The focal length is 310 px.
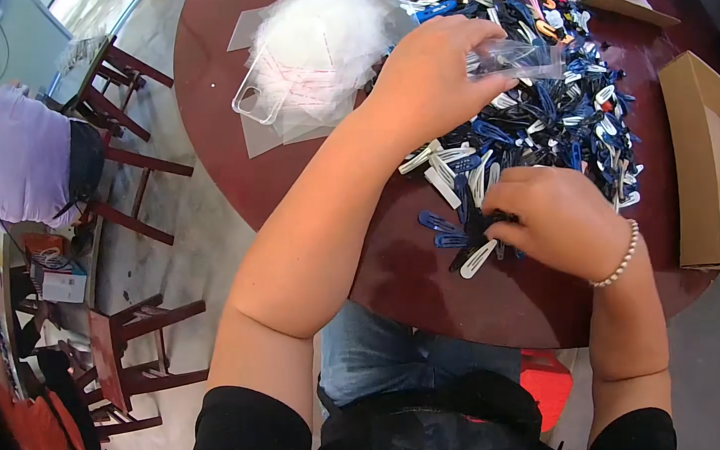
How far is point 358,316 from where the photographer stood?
0.52 meters

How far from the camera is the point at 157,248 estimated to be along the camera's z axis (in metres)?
1.20

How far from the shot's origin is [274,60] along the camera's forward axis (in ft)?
1.03

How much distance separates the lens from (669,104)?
243mm

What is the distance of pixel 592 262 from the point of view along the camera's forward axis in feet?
0.56

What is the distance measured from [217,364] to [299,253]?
127 millimetres

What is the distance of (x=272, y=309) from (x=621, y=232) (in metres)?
0.28

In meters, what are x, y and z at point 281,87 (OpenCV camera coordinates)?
(-0.094, -0.150, 0.312)

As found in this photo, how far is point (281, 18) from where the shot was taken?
0.31 metres

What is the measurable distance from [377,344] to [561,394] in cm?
78.3

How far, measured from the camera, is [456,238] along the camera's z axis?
28.8 centimetres

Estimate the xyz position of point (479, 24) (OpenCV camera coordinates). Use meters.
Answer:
(0.083, -0.151, 0.181)

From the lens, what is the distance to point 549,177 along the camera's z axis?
0.624 feet

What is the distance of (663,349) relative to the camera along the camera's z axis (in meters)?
0.17

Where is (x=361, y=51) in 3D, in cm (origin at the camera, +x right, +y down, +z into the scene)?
(-0.6, -18.8, 29.8)

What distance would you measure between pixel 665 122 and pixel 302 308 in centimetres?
55.4
